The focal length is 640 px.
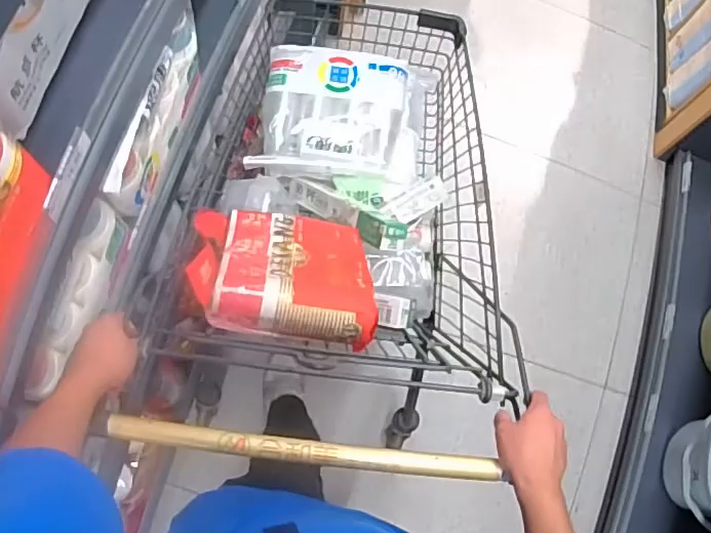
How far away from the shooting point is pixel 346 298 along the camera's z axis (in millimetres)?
836

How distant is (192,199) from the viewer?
50.36 inches

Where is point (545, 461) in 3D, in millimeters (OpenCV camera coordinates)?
(208, 206, 638)

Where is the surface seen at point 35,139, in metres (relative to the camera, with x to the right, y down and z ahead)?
(-0.369, -0.157, 0.663)

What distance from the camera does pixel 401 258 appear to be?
3.475 feet

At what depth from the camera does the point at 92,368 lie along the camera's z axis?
62.5 centimetres

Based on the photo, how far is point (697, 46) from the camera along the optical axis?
1.796m

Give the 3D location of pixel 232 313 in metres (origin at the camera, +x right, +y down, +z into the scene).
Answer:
(-0.160, 0.060, 0.815)

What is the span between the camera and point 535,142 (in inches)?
75.35

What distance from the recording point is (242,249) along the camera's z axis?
3.044 ft

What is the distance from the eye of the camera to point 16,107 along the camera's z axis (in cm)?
62.2

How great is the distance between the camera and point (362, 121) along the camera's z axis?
1.226 meters
